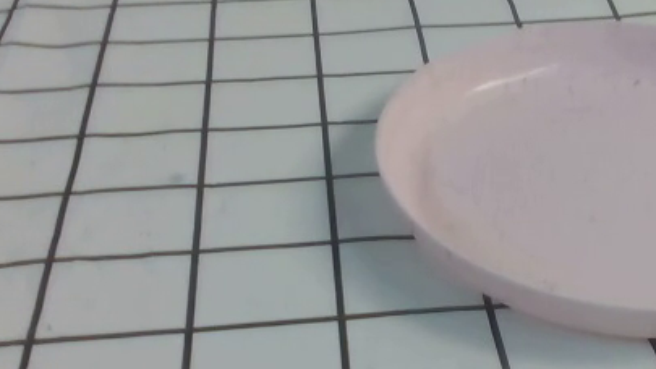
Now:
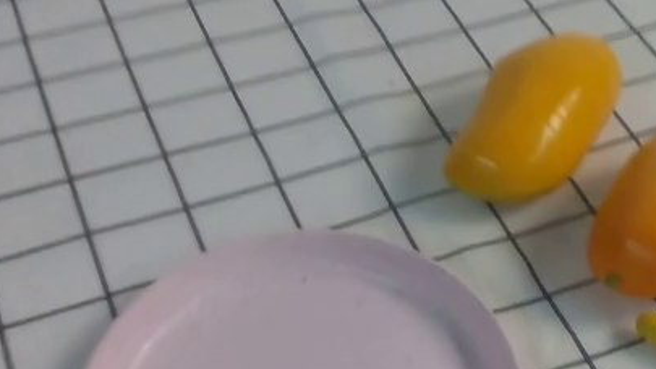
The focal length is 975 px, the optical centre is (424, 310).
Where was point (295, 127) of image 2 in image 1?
out of view
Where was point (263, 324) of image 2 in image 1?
[588, 105]
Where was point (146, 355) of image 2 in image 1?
[463, 99]
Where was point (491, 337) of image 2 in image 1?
out of view
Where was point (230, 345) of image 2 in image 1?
[550, 115]
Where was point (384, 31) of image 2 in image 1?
out of view
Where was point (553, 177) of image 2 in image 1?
out of view
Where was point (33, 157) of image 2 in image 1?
out of view
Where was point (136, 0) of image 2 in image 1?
out of view
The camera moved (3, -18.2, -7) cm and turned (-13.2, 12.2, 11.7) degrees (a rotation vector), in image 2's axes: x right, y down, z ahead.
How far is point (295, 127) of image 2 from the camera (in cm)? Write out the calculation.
Match in image 1: out of view, so can't triangulate
Depth ≈ 51.2 cm
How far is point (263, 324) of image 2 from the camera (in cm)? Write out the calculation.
Match in image 1: (588, 105)
Lens distortion: small
Corrected for the turn = (588, 105) rotated by (13.2, -12.2, -11.7) degrees = (312, -153)
Parallax in y = -153 − 324 = -477 px
Pixels from centre = -153 − 310 = -463 px
Depth = (focal length × move down − pixels from centre × move ahead) ÷ parallax = (975 × (-18.2) − (-463) × (-7)) ÷ (-477) = (-17745 − 3241) ÷ (-477) = -20986 ÷ (-477) = 44.0 cm
